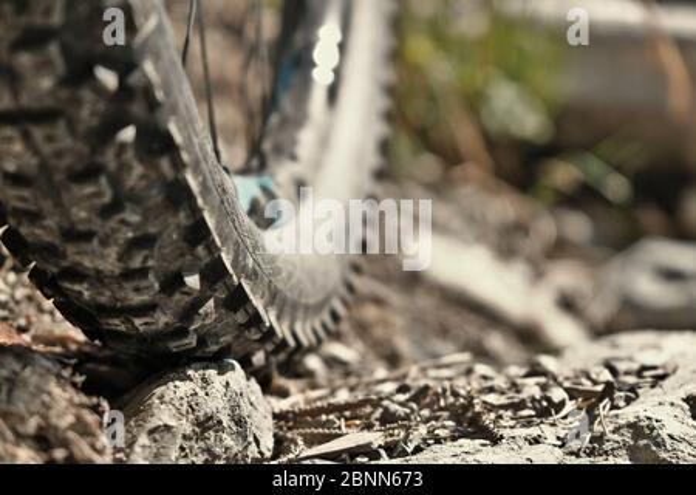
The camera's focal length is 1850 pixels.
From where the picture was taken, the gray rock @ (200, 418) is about 61.2 centimeters away.
